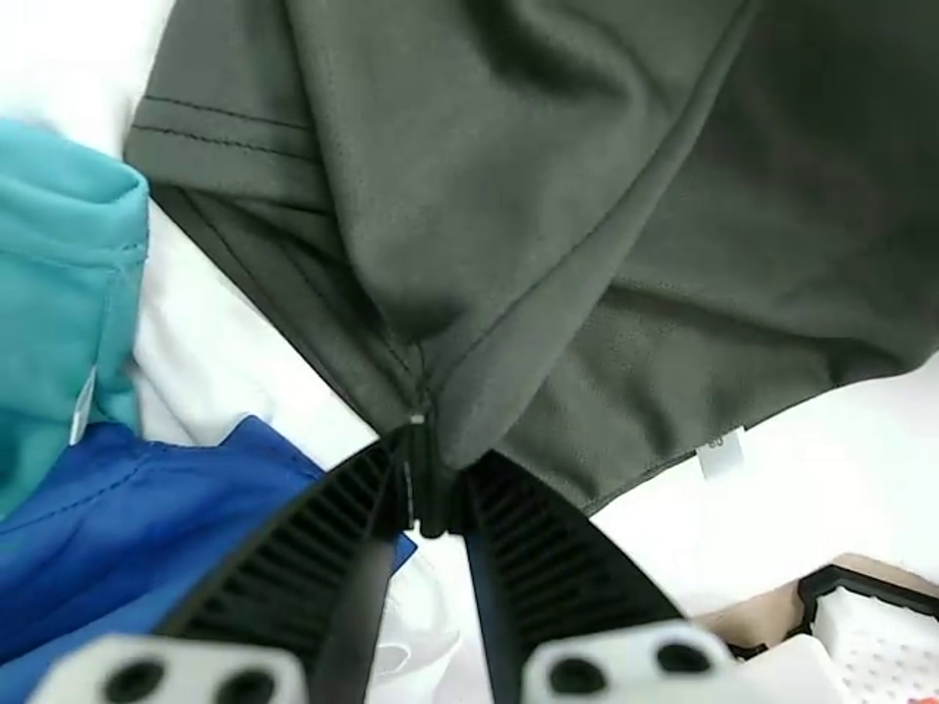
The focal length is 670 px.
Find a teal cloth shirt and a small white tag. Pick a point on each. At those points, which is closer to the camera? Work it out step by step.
Teal cloth shirt: pixel (74, 204), depth ≈ 14.8 cm
Small white tag: pixel (722, 455), depth ≈ 21.1 cm
Comparison: 14.8 < 21.1
Closer to the camera: teal cloth shirt
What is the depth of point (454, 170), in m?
0.157
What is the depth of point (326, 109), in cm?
14.8
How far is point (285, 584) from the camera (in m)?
0.089
